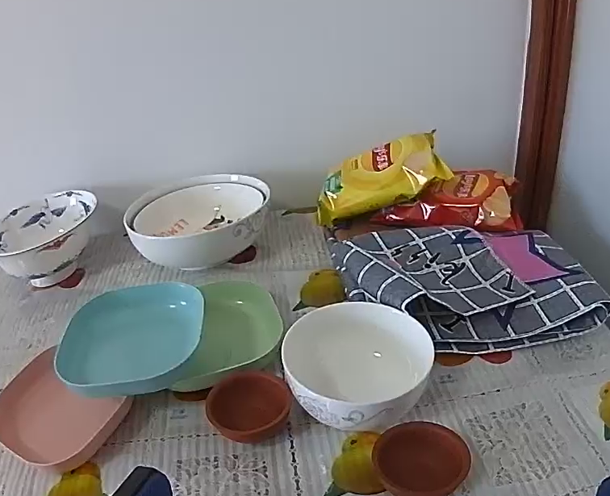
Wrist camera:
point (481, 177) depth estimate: 64.7 centimetres
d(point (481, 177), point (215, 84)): 40.0 centimetres
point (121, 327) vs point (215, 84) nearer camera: point (121, 327)
